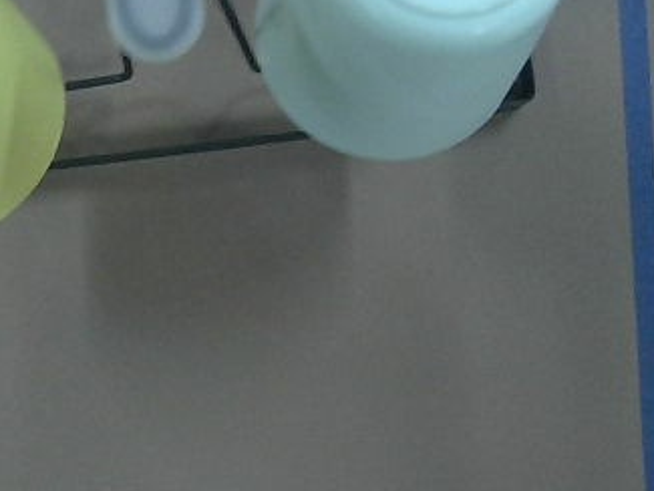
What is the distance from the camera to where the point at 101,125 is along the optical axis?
1.112 feet

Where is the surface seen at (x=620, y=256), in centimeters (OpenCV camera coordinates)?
(10.7, 0.4, 34.6)

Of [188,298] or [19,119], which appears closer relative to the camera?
[19,119]

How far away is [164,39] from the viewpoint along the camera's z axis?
0.191 m

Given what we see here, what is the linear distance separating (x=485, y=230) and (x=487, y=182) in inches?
0.70

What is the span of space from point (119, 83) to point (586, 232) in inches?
7.07

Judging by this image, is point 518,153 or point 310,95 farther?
point 518,153

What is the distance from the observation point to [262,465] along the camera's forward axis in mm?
342

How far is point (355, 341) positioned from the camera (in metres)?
0.343

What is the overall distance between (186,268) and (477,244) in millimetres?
107

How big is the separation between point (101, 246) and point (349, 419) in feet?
0.360

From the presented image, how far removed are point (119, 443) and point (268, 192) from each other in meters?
0.105

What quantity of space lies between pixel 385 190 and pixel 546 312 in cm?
7.3

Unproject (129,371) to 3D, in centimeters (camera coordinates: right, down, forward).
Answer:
(-7.2, 4.5, 34.0)

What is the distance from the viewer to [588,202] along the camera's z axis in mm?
346

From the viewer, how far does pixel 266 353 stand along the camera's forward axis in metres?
0.342

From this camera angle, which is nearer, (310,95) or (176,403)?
(310,95)

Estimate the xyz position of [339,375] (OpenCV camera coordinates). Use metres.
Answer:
(0.004, 0.047, 0.343)

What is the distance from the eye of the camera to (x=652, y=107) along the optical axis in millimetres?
347

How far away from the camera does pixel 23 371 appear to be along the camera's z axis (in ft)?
1.114

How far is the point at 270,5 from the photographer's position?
23.3cm
